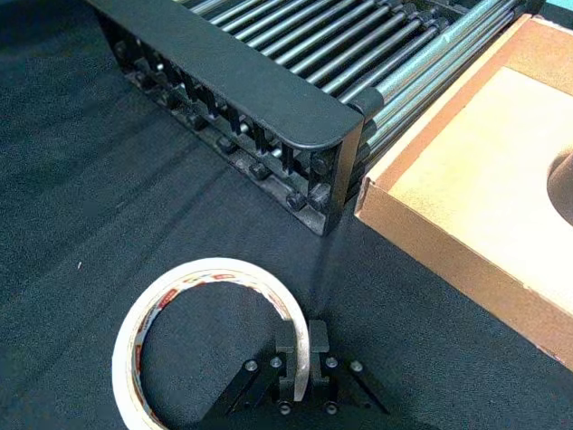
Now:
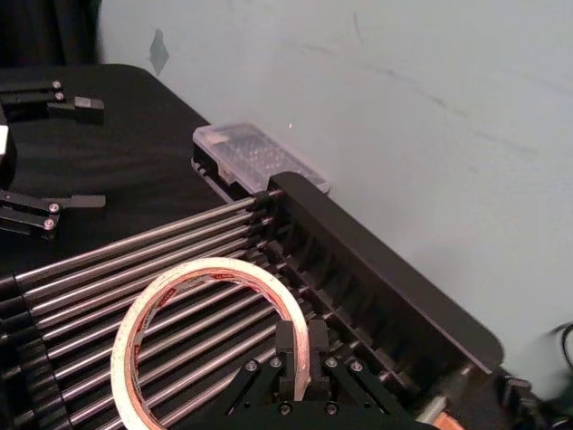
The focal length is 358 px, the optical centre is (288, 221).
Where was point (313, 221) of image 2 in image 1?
out of view
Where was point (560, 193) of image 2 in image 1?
out of view
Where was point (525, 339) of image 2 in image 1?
out of view
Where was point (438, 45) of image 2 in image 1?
out of view
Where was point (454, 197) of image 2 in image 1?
out of view
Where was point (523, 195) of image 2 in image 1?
out of view
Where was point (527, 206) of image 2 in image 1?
out of view
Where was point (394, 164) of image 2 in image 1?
out of view
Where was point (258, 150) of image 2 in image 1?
out of view
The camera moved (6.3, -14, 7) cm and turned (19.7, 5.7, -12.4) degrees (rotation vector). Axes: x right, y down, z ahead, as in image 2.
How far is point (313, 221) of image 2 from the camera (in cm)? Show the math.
Same point in image 1: out of view, so can't triangulate
Estimated depth ≈ 28.6 cm
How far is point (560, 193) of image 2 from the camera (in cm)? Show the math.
Same point in image 1: out of view, so can't triangulate
Estimated depth ≈ 24.3 cm
